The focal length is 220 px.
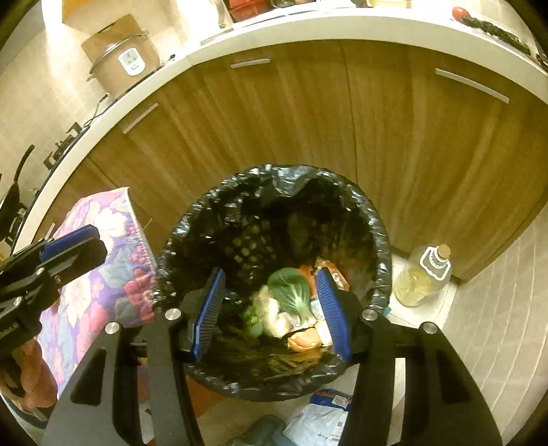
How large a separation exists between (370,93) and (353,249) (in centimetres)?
31.4

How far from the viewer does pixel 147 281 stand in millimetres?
237

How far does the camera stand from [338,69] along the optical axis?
0.332 m

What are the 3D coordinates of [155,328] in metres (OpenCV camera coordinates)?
(-0.043, 0.038, 0.062)

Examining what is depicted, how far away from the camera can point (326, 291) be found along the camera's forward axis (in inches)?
4.00

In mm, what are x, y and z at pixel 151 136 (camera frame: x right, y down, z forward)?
(-395, -280, 574)

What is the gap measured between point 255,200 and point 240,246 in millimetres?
82

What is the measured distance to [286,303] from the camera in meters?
0.352

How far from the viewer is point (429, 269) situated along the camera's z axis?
0.451 m

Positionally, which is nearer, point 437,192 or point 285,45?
point 285,45

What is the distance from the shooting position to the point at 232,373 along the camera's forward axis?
0.169 m

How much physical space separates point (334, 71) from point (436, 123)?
8.86 inches

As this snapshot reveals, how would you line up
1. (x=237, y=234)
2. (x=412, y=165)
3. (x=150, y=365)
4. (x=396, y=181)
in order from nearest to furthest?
(x=150, y=365) < (x=237, y=234) < (x=412, y=165) < (x=396, y=181)

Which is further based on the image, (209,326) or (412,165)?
(412,165)

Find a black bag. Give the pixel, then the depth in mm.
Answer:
[210,211], 293 mm

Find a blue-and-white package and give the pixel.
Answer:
(319, 421)

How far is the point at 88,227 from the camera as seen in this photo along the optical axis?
122 millimetres

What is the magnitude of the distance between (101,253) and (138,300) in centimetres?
13.9

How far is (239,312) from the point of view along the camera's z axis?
33.5cm
